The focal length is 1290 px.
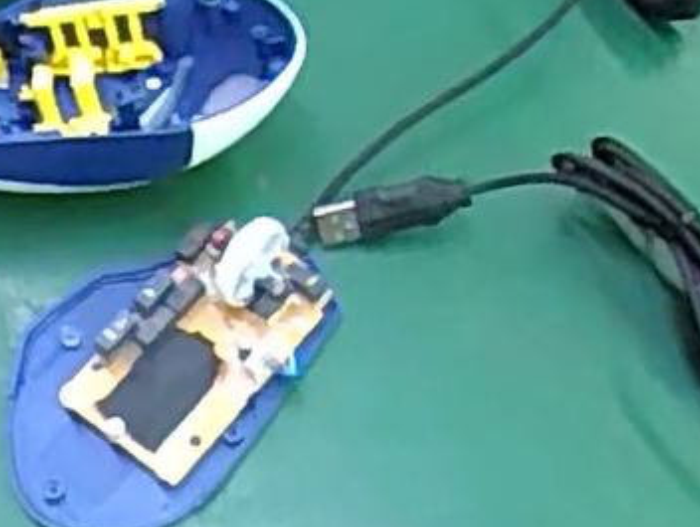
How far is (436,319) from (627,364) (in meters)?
0.059

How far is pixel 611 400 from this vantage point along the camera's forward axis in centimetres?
39.4

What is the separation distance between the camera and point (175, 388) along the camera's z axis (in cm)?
37.0

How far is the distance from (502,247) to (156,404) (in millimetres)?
120

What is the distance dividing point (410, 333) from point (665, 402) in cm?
7.8

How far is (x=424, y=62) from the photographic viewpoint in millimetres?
427

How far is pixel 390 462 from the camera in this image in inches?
15.03

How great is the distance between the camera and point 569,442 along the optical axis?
38.9 cm

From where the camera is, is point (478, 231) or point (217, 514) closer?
point (217, 514)

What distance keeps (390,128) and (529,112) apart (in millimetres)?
49

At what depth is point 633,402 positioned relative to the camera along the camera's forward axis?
0.392 metres

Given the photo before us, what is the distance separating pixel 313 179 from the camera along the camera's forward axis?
15.94 inches

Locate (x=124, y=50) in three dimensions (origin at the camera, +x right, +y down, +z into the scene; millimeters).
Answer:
(-72, -68, 414)

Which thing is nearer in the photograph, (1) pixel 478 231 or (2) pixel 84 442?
(2) pixel 84 442

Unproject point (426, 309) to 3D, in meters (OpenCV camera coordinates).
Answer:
(0.023, 0.014, 0.402)

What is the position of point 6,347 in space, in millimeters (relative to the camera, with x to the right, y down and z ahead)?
(-104, 25, 384)

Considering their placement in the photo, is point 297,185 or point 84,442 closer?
point 84,442

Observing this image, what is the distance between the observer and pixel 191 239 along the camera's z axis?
0.385 meters

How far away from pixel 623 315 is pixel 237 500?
131 millimetres

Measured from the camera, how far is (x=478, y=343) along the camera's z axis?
0.400m

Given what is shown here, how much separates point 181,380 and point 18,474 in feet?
0.177
